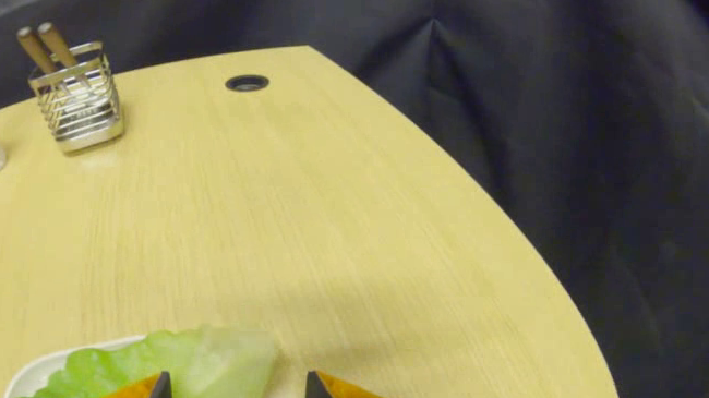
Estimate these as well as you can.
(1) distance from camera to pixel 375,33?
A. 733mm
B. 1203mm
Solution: A
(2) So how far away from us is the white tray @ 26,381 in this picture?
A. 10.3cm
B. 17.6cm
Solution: A
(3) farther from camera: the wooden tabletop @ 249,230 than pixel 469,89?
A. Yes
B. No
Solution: B
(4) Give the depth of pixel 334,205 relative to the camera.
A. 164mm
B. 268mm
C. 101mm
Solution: B
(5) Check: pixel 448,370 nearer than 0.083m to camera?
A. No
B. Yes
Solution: A
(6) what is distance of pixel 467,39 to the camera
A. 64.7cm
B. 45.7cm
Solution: A
